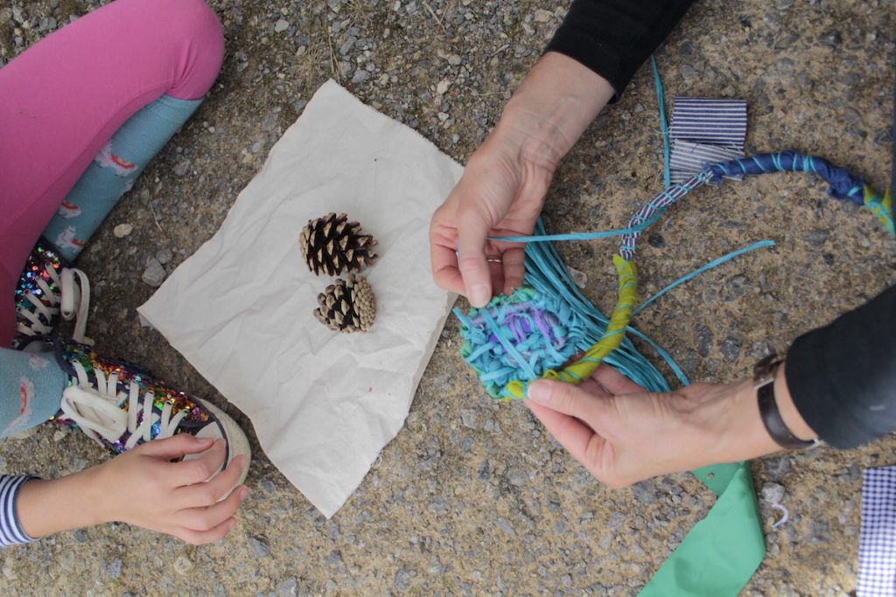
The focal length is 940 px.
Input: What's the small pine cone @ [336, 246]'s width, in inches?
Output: 1.9 in.
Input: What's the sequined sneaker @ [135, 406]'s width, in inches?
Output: 2.6 in.
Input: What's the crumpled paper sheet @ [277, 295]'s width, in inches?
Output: 8.7 in.
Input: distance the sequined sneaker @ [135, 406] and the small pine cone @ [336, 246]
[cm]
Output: 20.7 cm.
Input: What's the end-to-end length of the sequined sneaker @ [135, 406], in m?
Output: 0.184 m.
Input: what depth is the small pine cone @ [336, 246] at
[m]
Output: 0.737 m.
